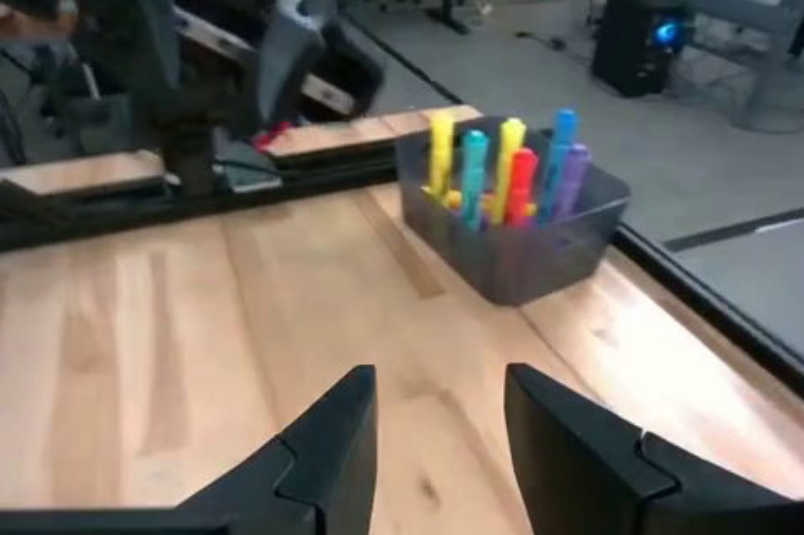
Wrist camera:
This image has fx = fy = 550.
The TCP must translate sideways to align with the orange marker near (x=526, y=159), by 8.2 cm to the right.
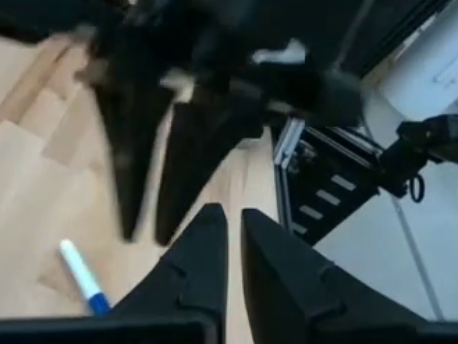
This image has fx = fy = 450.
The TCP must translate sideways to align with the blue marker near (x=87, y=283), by 9.3 cm to the left.
